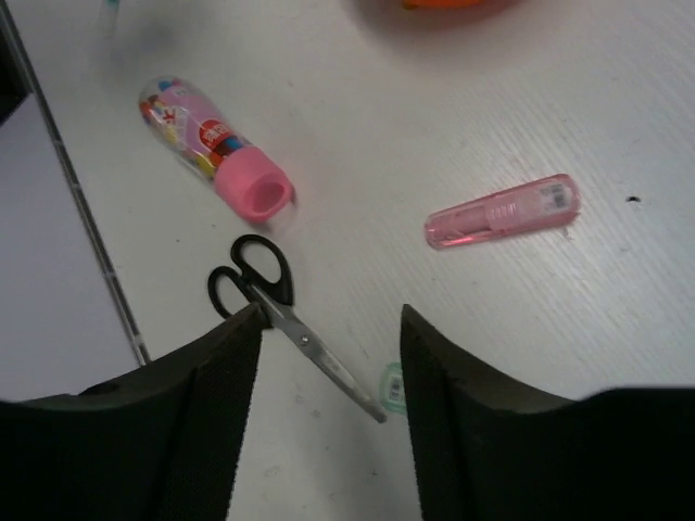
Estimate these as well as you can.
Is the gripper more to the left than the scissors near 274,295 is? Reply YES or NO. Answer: NO
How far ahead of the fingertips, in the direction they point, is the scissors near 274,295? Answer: About 88 millimetres along the axis.
